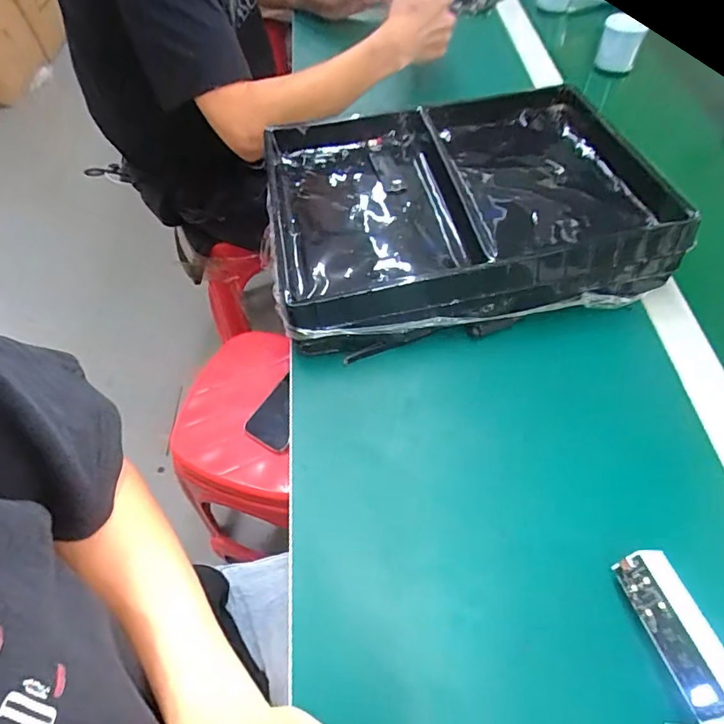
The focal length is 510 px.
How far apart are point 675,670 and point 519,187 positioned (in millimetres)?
442

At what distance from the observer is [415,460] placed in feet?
1.420

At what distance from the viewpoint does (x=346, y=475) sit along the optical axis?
0.432 metres

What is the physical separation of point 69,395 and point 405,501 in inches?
10.36

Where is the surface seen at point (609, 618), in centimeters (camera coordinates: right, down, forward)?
(17.3, 17.9, 35.5)

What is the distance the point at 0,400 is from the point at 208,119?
0.505 m

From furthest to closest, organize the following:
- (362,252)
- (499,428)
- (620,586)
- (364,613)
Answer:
1. (362,252)
2. (499,428)
3. (364,613)
4. (620,586)

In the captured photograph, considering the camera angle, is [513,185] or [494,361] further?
[513,185]

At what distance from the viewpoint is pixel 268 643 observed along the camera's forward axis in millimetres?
519

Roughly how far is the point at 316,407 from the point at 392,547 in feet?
0.441

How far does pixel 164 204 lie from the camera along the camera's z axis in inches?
36.68

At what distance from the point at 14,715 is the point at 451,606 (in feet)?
0.918

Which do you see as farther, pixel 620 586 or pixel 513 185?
pixel 513 185

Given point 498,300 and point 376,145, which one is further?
point 376,145

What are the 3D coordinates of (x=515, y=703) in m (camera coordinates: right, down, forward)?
(0.105, 0.234, 0.348)

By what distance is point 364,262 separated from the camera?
0.487 m

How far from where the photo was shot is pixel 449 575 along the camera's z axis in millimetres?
393

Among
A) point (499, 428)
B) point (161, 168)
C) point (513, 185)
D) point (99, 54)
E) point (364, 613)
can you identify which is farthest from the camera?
point (161, 168)

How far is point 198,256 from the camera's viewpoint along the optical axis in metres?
1.021

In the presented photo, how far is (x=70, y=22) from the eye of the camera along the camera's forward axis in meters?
0.705

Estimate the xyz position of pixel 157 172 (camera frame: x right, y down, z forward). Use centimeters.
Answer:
(-34.6, -32.1, 86.0)

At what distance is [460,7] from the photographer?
831 mm

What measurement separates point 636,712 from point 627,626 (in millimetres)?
49
